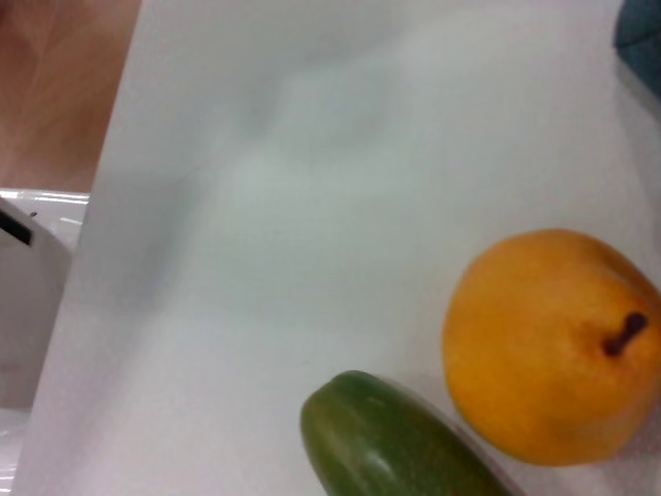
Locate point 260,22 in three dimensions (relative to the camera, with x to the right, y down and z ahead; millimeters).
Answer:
(-35, -103, 285)

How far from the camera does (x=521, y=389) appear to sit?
18.5cm

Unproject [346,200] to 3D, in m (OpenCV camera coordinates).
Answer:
(0.004, -0.020, 0.259)

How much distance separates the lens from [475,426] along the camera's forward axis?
0.208 meters

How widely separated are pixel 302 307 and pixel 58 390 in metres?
0.106

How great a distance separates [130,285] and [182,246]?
2.7 cm

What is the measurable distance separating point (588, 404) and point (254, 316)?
0.129m

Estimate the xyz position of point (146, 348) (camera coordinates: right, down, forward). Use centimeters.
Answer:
(-7.8, 4.0, 25.5)

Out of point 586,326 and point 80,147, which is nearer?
point 586,326

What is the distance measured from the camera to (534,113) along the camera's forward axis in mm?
265

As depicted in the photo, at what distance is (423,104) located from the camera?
269mm

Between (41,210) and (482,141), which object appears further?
(41,210)

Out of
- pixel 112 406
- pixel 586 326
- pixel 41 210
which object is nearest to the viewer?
pixel 586 326

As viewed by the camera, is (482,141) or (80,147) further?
(80,147)

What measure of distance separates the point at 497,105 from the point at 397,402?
0.446 ft

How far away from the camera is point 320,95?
27.4 cm

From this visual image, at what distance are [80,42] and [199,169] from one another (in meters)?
1.241

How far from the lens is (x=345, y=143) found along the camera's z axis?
0.874ft

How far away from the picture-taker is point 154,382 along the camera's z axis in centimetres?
25.1

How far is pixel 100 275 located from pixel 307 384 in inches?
3.96

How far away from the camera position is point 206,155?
272 mm

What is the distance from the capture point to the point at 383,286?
0.248 m

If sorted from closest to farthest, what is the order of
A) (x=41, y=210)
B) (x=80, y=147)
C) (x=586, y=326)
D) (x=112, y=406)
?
(x=586, y=326) < (x=112, y=406) < (x=41, y=210) < (x=80, y=147)
